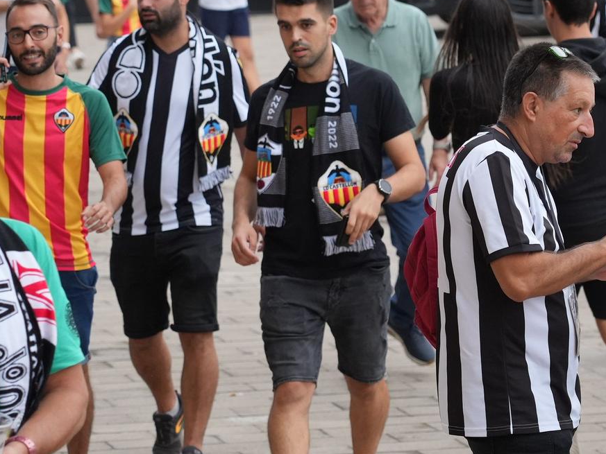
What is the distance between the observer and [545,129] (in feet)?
26.8

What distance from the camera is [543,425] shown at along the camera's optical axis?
26.4 ft

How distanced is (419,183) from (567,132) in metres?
3.25

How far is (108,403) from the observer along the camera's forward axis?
14.5 meters

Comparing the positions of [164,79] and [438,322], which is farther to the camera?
[164,79]

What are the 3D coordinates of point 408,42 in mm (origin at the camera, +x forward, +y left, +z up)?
(15444, -502, 879)

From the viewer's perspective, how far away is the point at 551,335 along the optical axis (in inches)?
321

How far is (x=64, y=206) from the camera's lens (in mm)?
11695

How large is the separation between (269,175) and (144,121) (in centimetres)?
92

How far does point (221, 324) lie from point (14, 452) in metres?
11.3

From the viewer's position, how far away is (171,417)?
12910 mm

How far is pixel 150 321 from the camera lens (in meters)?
12.4

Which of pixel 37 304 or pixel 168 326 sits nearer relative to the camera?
pixel 37 304

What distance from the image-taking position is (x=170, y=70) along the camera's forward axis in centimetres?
1217

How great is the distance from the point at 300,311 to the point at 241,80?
147 cm

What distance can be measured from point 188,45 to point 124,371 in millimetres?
3497

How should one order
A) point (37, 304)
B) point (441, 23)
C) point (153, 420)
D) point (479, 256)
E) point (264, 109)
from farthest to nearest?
point (441, 23)
point (153, 420)
point (264, 109)
point (479, 256)
point (37, 304)

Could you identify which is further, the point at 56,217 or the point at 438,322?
the point at 56,217

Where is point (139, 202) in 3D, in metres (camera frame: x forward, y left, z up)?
(12.16, 0.61, 0.09)

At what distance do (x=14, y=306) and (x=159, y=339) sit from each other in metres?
6.58

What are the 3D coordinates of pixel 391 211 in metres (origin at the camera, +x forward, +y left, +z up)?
(15.17, -0.41, 0.07)

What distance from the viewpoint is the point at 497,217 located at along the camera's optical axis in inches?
313

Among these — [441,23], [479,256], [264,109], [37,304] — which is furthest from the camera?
[441,23]
